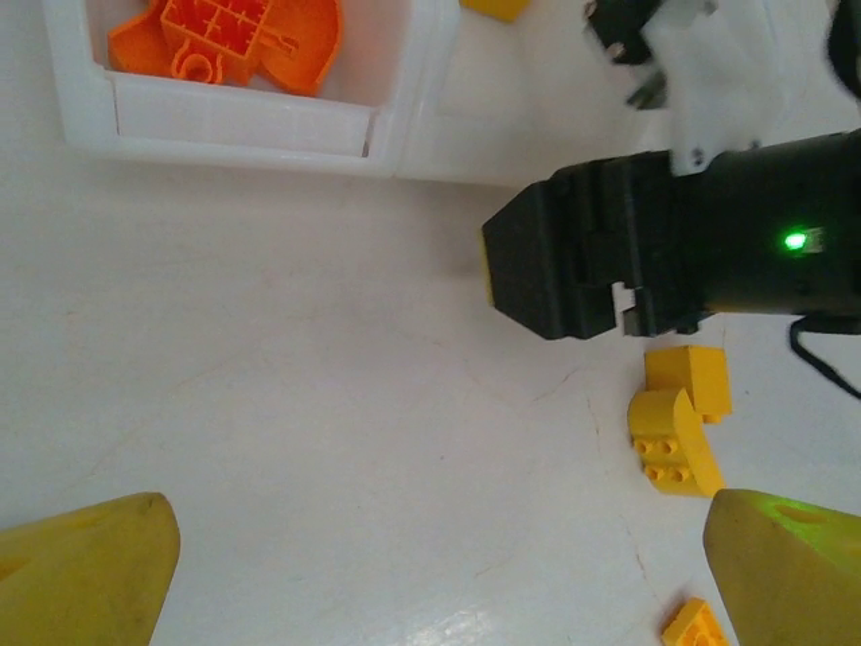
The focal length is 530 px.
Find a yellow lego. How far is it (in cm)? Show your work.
Position in the image: (694, 369)
Endpoints: (646, 384), (729, 384)
Span in the image = 729 - 646 = 83 px
True span ~ 4.4 cm
Depth = focal length * true span / span in the image = 530 * 4.4 / 83 = 28.1 cm
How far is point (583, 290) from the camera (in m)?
0.190
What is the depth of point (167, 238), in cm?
20.6
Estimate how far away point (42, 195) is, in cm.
19.0
